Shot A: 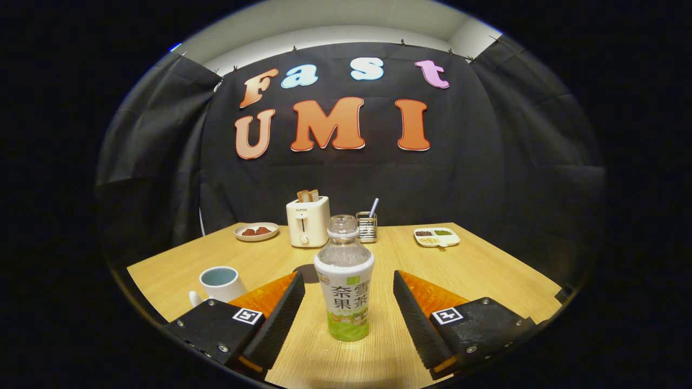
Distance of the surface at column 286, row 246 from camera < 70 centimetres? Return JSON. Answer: {"value": true}
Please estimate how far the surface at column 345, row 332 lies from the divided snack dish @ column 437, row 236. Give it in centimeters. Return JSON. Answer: {"value_cm": 45.5}
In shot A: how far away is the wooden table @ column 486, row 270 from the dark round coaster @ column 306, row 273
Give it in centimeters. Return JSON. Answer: {"value_cm": 42.6}
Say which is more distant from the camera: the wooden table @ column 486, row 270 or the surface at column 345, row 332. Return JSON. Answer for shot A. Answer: {"value": "wooden table @ column 486, row 270"}
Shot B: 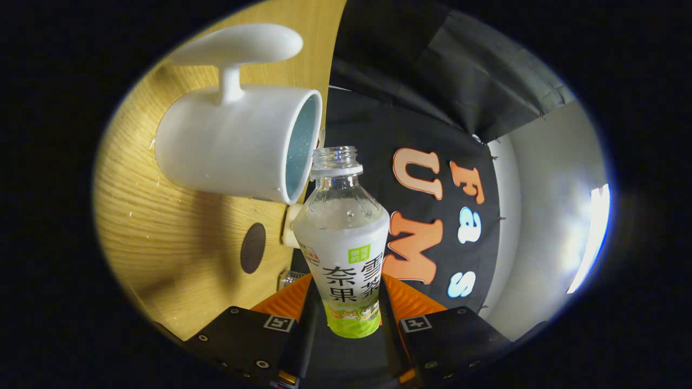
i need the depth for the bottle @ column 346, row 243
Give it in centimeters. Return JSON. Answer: {"value_cm": 8.1}
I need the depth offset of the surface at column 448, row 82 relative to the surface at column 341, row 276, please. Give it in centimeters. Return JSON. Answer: {"value_cm": 67.9}
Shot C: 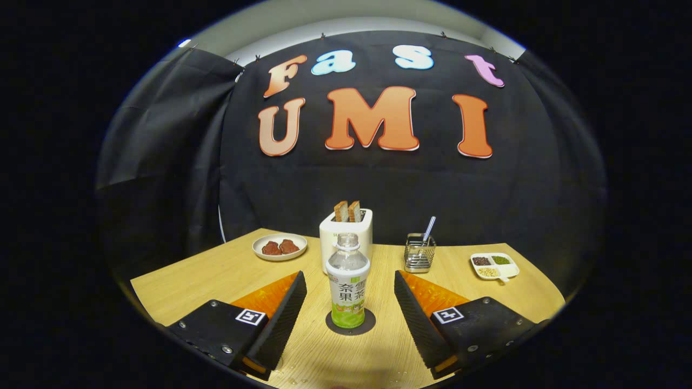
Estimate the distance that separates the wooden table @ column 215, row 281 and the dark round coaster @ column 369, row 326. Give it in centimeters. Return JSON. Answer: {"value_cm": 41.1}
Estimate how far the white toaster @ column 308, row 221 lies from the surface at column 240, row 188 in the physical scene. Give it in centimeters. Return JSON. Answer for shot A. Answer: {"value_cm": 65.1}
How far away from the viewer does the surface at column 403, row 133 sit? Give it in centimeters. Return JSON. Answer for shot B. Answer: {"value_cm": 97.6}
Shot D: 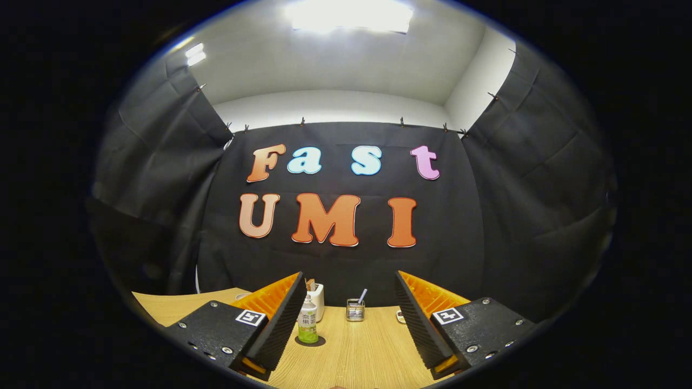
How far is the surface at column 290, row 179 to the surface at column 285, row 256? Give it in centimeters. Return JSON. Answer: {"value_cm": 55.1}
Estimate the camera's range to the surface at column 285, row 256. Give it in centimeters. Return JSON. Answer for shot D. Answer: {"value_cm": 87.4}
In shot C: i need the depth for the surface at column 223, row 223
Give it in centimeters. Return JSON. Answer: {"value_cm": 100.5}
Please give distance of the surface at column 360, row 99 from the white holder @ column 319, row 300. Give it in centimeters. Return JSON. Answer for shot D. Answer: {"value_cm": 281.9}
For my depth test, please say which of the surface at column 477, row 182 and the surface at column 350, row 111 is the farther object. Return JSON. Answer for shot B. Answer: {"value": "surface at column 477, row 182"}
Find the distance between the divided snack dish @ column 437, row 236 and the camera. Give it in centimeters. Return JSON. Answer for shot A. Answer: {"value_cm": 51.4}
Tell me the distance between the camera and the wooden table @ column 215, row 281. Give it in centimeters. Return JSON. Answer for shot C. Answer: {"value_cm": 32.6}
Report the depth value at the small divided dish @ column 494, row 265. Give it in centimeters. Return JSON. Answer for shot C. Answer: {"value_cm": 35.0}
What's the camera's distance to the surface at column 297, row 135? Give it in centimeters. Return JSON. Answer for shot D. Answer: {"value_cm": 132.8}
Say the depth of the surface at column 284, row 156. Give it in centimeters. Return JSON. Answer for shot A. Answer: {"value_cm": 81.3}
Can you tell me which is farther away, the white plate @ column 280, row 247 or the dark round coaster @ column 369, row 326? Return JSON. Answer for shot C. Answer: {"value": "white plate"}
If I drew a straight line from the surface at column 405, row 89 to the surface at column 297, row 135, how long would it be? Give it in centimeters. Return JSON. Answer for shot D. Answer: {"value_cm": 214.9}
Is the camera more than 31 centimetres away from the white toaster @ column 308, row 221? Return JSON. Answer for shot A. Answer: {"value": true}
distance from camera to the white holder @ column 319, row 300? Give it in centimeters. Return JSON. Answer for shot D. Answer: {"value_cm": 60.4}
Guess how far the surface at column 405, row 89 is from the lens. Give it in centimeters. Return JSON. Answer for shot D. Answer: {"value_cm": 220.6}
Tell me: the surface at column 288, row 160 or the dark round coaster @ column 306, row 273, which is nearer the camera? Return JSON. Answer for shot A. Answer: {"value": "dark round coaster @ column 306, row 273"}
